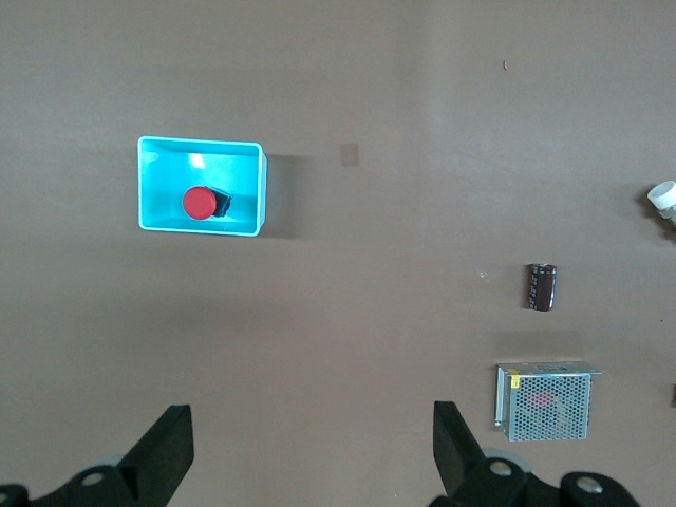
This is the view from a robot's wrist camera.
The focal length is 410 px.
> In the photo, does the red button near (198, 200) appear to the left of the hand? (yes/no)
Yes
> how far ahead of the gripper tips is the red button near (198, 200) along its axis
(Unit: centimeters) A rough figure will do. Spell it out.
Thirty-two centimetres
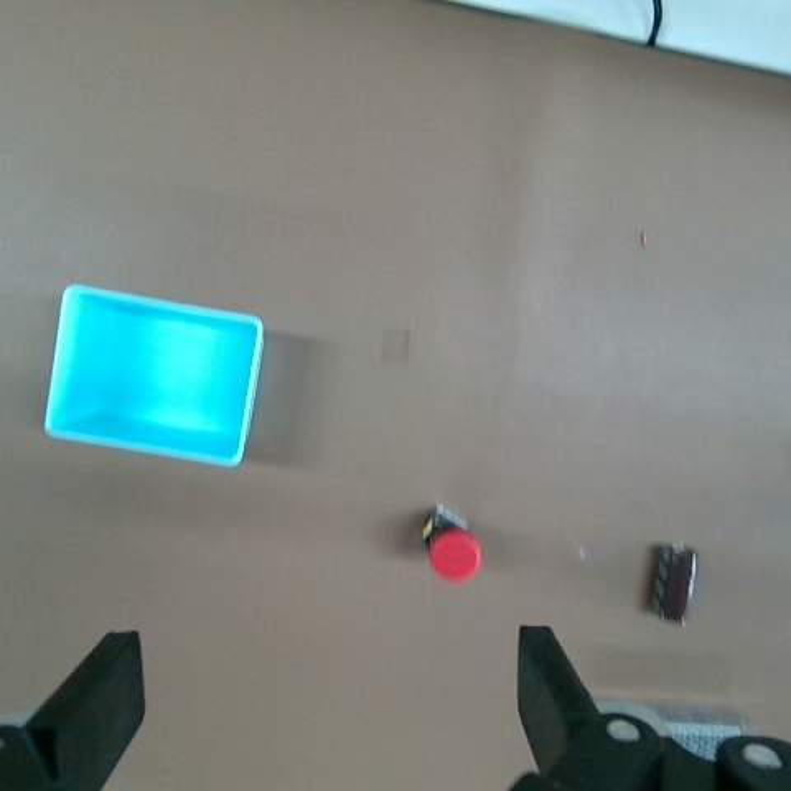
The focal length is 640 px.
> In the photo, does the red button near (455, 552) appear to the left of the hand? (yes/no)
No
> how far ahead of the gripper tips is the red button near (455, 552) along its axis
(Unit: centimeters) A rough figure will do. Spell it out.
Thirty-one centimetres
